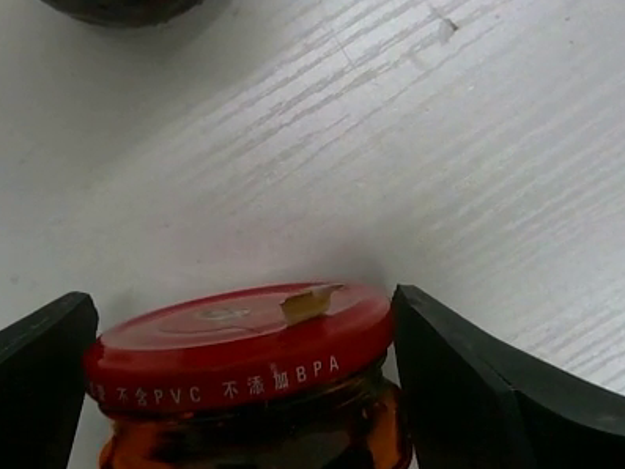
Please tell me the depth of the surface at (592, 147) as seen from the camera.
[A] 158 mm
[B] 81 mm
A
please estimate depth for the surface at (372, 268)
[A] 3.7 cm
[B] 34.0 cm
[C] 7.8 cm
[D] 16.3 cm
D
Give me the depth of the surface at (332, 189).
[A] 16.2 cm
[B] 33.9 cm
A
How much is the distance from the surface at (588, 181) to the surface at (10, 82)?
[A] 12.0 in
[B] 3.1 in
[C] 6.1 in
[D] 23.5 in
C
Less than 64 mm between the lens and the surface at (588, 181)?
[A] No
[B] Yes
A
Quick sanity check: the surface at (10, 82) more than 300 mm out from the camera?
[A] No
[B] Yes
A
